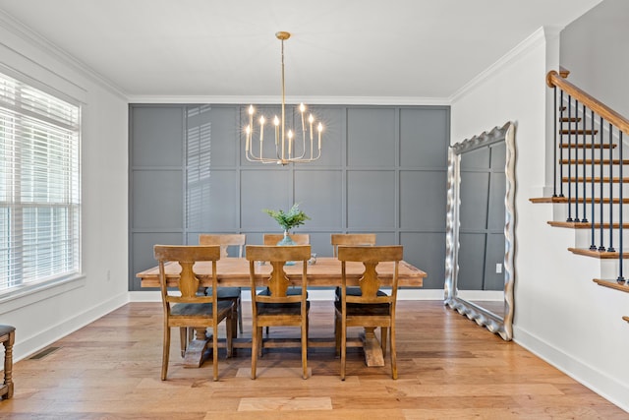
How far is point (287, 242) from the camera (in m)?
3.342
